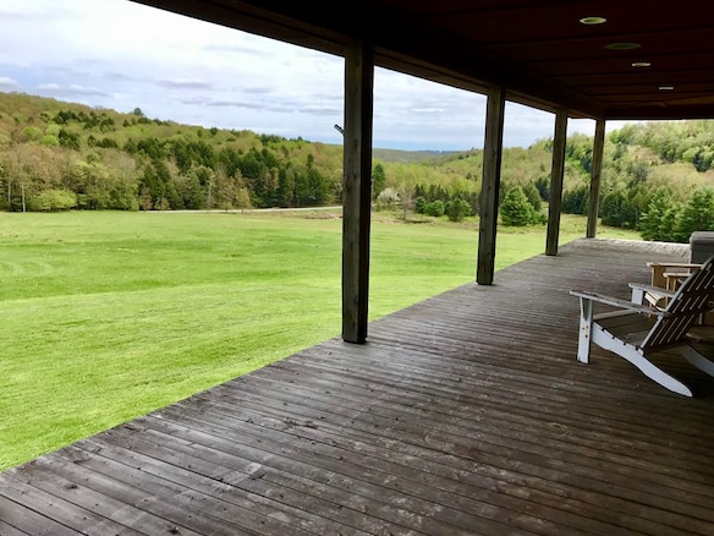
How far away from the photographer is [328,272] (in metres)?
12.8

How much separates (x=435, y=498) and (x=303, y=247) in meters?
9.38

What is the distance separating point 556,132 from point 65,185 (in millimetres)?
6947

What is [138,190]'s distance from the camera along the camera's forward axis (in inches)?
294

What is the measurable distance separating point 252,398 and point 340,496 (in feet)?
3.65

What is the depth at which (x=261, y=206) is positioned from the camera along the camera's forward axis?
9.55 meters

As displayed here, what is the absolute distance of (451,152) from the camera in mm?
13094

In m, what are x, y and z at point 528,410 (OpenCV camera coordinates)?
(0.95, 0.79, 3.06)

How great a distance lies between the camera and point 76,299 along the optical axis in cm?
905

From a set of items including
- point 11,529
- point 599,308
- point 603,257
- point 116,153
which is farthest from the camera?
point 603,257

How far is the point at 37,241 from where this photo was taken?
282 inches

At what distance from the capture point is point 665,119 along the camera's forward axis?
1068 centimetres

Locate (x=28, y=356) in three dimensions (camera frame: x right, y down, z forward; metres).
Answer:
(-4.05, 1.10, 6.98)

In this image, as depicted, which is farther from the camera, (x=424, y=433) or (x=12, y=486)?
(x=424, y=433)

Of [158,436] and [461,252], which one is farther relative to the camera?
[461,252]

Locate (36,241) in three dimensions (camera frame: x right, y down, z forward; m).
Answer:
(-4.04, -0.33, 7.13)

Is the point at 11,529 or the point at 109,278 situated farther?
the point at 109,278

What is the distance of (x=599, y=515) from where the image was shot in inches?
81.9

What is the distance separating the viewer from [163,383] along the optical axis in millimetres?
6545

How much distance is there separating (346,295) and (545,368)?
5.01 ft

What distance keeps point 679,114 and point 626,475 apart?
10.4 meters

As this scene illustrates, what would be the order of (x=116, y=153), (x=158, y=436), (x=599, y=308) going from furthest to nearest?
1. (x=116, y=153)
2. (x=599, y=308)
3. (x=158, y=436)

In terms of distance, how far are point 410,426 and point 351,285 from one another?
1.57 metres
